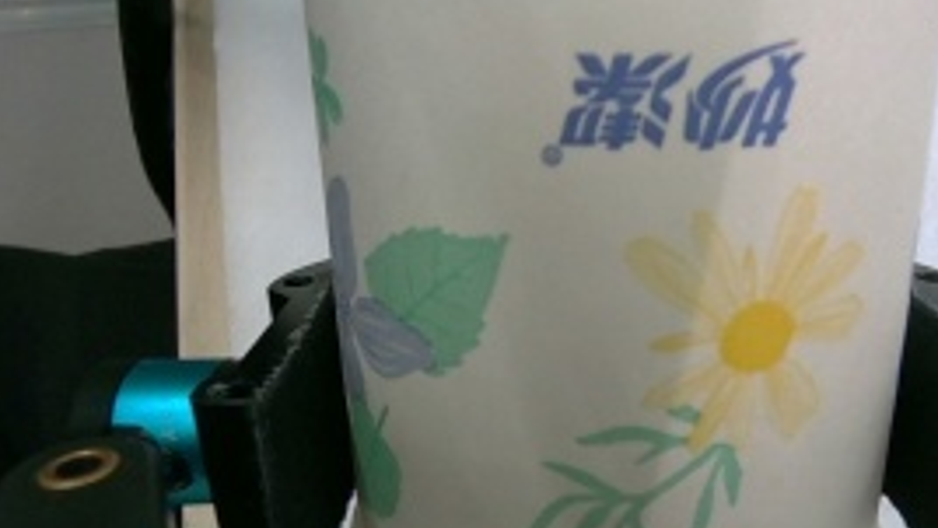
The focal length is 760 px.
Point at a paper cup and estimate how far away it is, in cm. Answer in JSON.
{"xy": [624, 106], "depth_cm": 6.2}
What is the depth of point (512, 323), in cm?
7.0
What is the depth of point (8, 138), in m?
1.073
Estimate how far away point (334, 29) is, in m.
0.070
